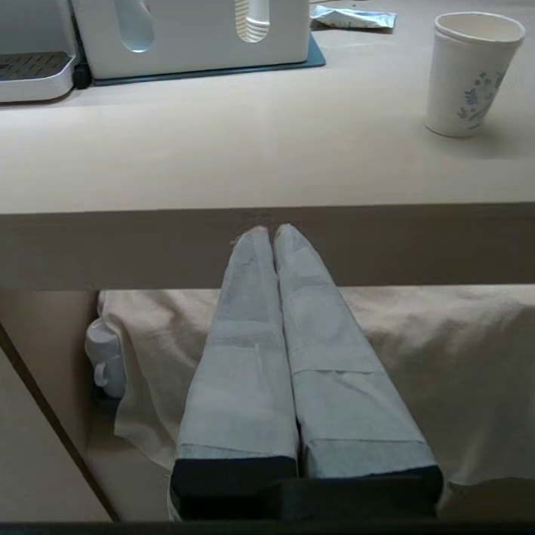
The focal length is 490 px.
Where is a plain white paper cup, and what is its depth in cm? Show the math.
Pixel: (479, 38)
Edges: (431, 70), (503, 78)
Size in pixels = sqrt((503 - 431)**2 + (78 - 70)**2) = 72 px
Physical size ~ 6.0 cm
Depth = focal length * physical size / size in pixels = 490 * 6.0 / 72 = 40.8 cm
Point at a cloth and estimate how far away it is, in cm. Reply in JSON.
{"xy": [475, 345], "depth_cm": 68.9}
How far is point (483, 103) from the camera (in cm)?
44.4
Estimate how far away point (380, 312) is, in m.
0.726
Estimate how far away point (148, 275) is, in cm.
47.5
